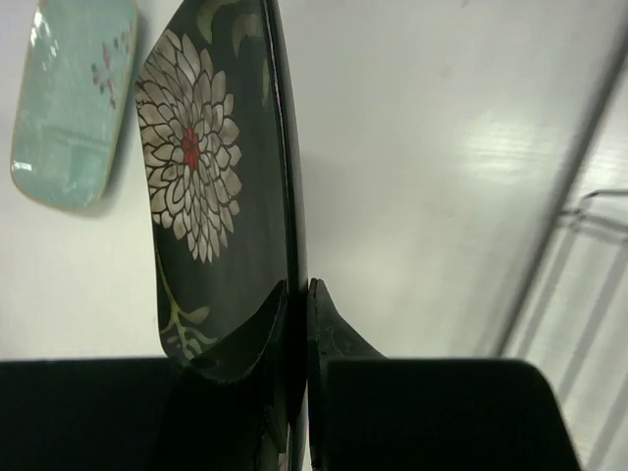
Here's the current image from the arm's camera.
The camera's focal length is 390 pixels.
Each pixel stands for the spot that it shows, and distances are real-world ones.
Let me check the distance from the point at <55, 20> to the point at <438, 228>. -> 40.9 cm
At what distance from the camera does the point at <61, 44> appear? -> 37.8 cm
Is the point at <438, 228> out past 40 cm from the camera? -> No
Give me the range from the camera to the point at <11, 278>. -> 42.7 cm
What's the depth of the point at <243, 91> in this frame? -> 15.4 cm
